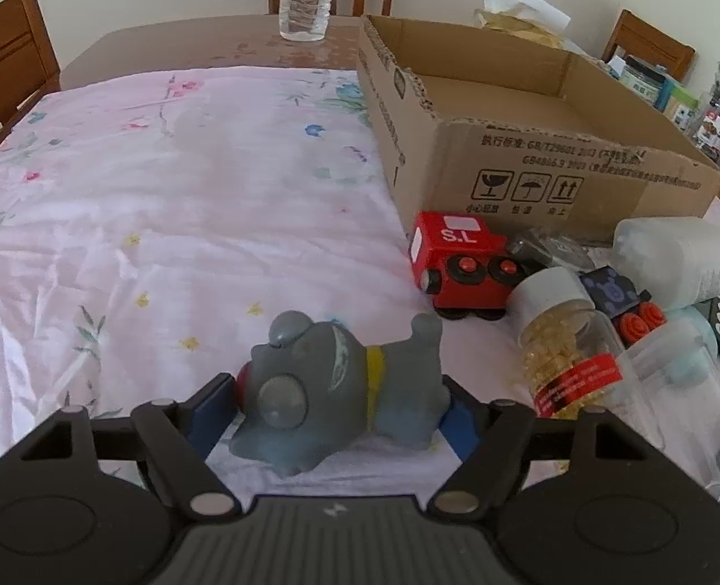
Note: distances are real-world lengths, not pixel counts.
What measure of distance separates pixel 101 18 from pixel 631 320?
148.0cm

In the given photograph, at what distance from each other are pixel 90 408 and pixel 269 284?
100 mm

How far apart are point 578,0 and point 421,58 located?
1357mm

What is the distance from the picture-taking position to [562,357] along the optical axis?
146mm

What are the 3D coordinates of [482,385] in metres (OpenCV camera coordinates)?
(0.054, 0.040, 0.173)

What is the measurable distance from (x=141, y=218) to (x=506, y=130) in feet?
0.64

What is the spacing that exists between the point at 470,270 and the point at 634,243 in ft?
0.39

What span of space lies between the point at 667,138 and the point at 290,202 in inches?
12.41

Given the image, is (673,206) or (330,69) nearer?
(673,206)

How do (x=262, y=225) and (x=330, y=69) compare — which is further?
(x=330, y=69)

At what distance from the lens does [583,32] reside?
1.20 meters

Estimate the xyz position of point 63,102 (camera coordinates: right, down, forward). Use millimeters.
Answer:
(-292, -189, 303)

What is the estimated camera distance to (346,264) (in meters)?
0.21

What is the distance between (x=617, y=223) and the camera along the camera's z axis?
231 mm

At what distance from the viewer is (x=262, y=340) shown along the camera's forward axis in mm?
173

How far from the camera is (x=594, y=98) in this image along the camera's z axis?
35.2 cm

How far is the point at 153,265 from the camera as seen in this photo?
18.8cm

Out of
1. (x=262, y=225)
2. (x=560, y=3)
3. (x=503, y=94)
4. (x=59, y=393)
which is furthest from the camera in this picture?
(x=560, y=3)

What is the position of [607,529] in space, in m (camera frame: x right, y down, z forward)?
(0.039, 0.037, 0.048)

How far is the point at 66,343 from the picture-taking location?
152 mm

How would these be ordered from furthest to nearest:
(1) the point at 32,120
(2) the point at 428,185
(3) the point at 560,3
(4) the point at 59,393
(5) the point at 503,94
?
1. (3) the point at 560,3
2. (5) the point at 503,94
3. (1) the point at 32,120
4. (2) the point at 428,185
5. (4) the point at 59,393

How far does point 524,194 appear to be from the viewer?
20.4cm

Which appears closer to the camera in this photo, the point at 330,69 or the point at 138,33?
the point at 330,69
